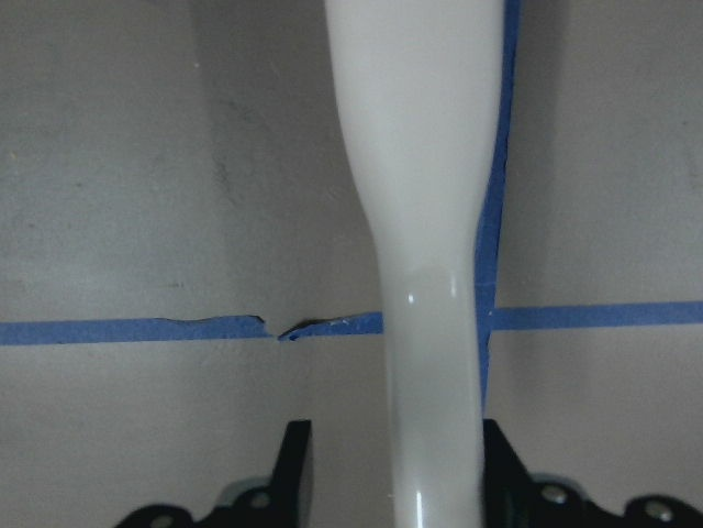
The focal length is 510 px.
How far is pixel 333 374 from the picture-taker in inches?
8.14

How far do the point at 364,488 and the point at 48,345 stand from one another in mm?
146

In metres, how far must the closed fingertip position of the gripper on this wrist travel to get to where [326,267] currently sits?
0.068

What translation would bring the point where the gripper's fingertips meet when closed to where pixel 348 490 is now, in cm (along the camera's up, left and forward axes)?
(-4.4, 1.5, 7.1)

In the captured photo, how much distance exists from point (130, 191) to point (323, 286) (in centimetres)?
7.6

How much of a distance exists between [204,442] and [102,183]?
0.381 ft

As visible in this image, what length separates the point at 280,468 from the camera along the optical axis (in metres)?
0.126

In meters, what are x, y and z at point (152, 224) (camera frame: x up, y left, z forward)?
(0.013, 0.073, 0.181)

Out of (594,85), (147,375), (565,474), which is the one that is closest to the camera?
(594,85)

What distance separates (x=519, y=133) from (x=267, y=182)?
8.7 centimetres

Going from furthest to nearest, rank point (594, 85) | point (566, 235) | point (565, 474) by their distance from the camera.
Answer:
point (565, 474) → point (566, 235) → point (594, 85)

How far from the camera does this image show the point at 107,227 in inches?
7.12

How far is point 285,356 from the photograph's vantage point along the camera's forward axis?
0.666 feet

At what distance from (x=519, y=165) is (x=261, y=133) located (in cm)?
8.8

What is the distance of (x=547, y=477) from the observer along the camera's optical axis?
23.0cm

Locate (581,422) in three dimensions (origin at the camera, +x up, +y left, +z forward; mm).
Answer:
(-70, -96, 219)

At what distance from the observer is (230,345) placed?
201mm

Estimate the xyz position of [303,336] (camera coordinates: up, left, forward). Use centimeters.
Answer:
(-3.0, 2.1, 19.9)

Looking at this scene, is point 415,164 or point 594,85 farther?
point 594,85

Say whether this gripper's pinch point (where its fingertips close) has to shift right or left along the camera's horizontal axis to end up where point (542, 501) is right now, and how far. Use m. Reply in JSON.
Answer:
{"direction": "right", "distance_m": 0.029}

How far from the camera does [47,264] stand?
18.6 cm

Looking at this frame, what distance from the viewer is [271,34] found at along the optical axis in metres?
0.158

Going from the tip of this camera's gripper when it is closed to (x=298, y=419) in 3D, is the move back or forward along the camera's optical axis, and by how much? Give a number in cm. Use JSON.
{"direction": "forward", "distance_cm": 5.4}

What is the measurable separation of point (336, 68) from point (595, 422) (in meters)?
0.187

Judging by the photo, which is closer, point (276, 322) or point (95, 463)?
point (276, 322)

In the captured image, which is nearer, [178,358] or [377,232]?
[377,232]

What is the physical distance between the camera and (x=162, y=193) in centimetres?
17.7
